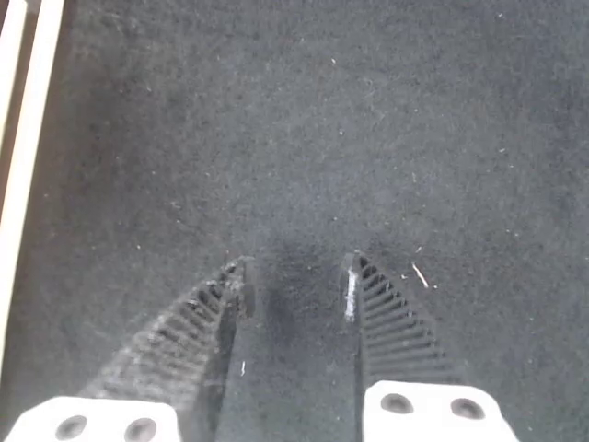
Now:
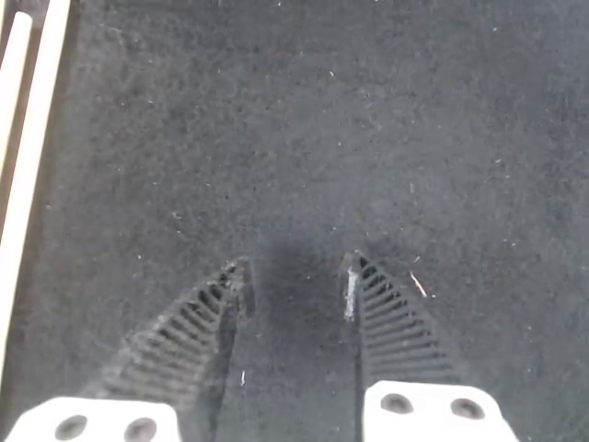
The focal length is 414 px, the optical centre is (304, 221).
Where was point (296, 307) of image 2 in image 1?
[297, 297]
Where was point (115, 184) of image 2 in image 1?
[114, 173]
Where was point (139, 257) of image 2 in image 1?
[138, 247]
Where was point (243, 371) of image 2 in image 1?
[243, 361]
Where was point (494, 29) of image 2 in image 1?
[500, 15]
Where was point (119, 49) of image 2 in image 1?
[116, 34]
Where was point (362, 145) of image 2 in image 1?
[364, 133]
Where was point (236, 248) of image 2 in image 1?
[236, 237]
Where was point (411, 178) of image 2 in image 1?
[414, 167]
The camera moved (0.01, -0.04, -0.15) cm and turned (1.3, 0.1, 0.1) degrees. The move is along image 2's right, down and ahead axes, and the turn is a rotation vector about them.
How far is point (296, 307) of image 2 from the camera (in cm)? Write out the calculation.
In image 1: (297, 297)
Lens distortion: small
With the camera's turn undone = (297, 297) rotated by (-1.3, -0.1, -0.1) degrees = (296, 307)
Disparity in x = 296 - 296 = 0 px, too small to triangulate
Depth by eye ≈ 13.6 cm
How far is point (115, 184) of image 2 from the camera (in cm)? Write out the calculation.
In image 1: (114, 173)
Lens distortion: small
With the camera's turn undone = (114, 173) rotated by (-1.3, -0.1, -0.1) degrees = (113, 183)
Disparity in x = 113 - 115 = -2 px, too small to triangulate
Depth by eye ≈ 13.5 cm
